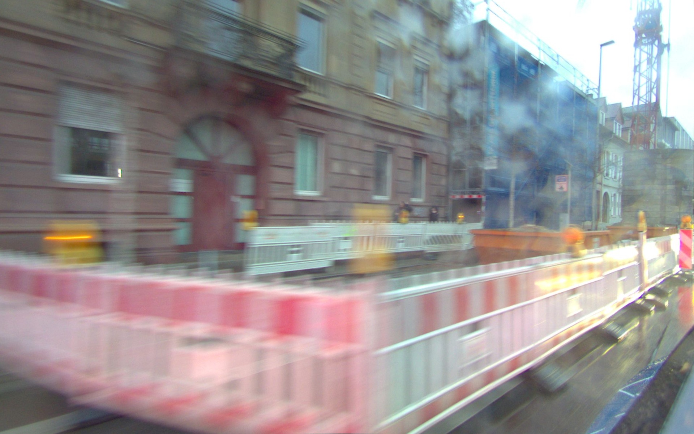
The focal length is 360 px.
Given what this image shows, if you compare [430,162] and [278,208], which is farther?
[430,162]

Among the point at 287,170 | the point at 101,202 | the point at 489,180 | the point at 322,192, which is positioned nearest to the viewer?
the point at 101,202

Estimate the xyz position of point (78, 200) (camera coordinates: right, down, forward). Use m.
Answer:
(-5.20, -0.23, 7.07)

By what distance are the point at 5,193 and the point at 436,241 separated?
11365mm

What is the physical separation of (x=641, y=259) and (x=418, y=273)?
5.56m

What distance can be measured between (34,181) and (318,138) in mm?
7143

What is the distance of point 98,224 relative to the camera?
23.9 ft

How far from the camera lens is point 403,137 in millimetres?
13468

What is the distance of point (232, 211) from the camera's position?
9920mm

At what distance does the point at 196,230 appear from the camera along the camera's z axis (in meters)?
9.32

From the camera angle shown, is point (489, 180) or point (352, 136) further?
point (489, 180)

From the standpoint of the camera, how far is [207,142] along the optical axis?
944cm

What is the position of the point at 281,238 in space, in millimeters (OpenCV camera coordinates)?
(-1234, 502, 7204)

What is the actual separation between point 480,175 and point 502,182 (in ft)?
7.02

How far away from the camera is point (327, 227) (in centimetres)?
803

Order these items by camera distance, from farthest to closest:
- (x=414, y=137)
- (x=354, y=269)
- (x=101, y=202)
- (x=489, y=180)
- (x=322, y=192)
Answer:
(x=489, y=180) > (x=414, y=137) > (x=322, y=192) > (x=354, y=269) > (x=101, y=202)

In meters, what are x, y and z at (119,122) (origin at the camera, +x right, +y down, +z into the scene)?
(-4.76, -1.86, 7.67)

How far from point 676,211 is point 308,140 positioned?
20254 mm

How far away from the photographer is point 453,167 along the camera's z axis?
15737 mm

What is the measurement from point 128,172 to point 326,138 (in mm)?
5507

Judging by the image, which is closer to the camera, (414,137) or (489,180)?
(414,137)

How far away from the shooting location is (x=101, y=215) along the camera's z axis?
7313 millimetres

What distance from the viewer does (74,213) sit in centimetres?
706
